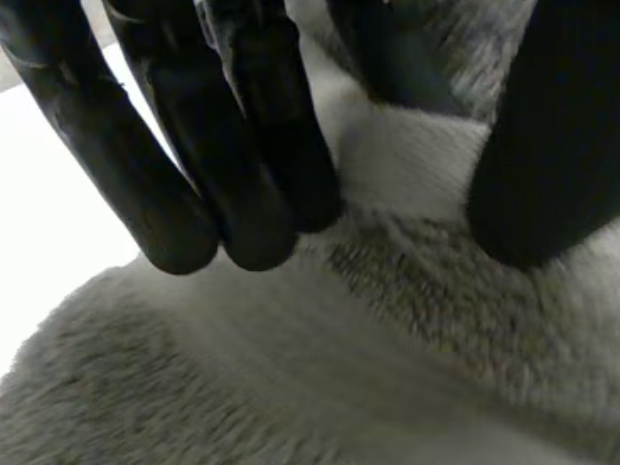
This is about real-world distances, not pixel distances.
- Euclidean distance the spot at [120, 120] to the spot at [290, 53]: 37 mm
- distance from the spot at [278, 122] to the spot at [363, 22]: 29 mm
- the spot at [290, 53] depth from viewpoint: 134 mm
- the spot at [127, 182] distance from the spot at [251, 14]: 40 mm
- measured depth of the spot at [363, 22]: 143 mm
- estimated depth of the spot at [127, 182]: 118 mm
- the spot at [120, 120] camera range: 116 mm
